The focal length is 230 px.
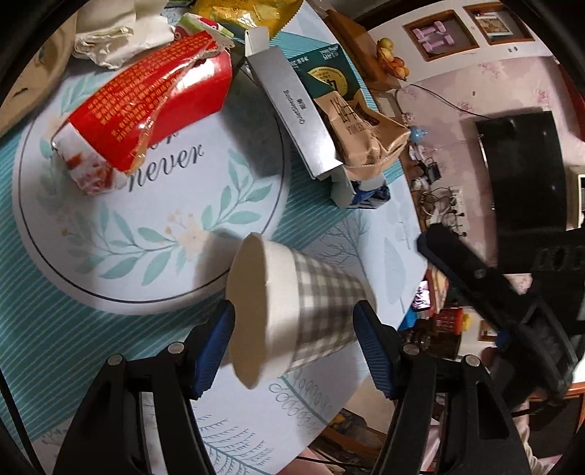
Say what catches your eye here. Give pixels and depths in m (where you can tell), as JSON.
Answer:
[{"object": "checked paper cup", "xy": [293, 311], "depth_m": 0.093}, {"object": "grey box", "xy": [296, 110], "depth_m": 0.110}, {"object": "red carton", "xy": [146, 99], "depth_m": 0.062}, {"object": "counter", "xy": [91, 329]}, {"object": "tan bag", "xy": [366, 135], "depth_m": 0.120}]

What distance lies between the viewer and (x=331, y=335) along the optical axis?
0.356 ft

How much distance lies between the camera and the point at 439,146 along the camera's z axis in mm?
1117

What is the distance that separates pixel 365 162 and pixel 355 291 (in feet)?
0.257

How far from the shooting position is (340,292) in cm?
11.9

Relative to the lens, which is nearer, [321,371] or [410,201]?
[321,371]

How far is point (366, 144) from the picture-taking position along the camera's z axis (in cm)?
12.0

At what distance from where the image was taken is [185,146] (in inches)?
4.42

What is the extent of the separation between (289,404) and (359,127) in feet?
0.682

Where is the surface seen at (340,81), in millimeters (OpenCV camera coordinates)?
(36, -121, 129)

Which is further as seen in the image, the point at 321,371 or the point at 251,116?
the point at 321,371

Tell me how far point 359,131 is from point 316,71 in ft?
0.216

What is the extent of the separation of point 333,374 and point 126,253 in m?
0.192

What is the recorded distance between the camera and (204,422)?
4.21 inches

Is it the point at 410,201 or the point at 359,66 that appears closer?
the point at 410,201

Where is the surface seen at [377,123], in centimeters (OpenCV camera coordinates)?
(5.6, -8.1, 12.3)

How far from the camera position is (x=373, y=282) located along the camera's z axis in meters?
0.223

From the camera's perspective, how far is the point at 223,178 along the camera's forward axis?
128mm
